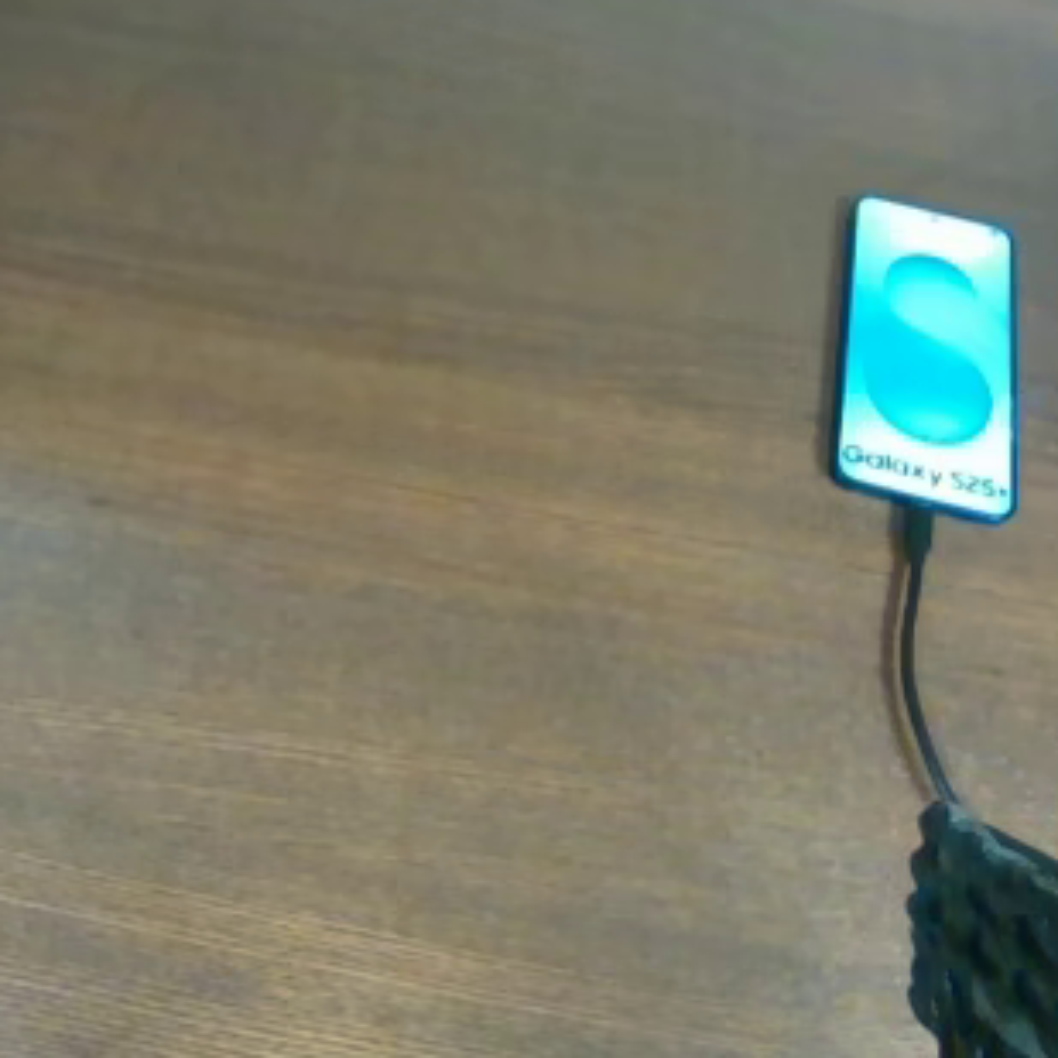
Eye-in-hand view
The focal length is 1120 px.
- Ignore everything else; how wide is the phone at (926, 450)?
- The phone at (926, 450) has a width of 3.1 inches.
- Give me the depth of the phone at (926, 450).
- The phone at (926, 450) appears at a camera distance of 18.0 inches.
